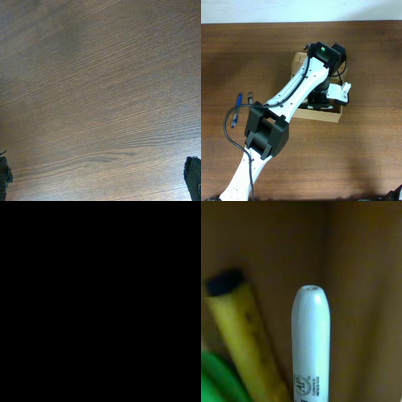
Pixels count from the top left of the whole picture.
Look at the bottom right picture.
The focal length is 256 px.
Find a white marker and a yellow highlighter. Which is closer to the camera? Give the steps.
White marker: at (311, 352), depth ~ 7.6 cm
Yellow highlighter: at (246, 337), depth ~ 13.9 cm
Comparison: 7.6 < 13.9
Answer: white marker
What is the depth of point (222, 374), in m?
0.15
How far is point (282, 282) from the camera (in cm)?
14.9
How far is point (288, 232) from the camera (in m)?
0.14
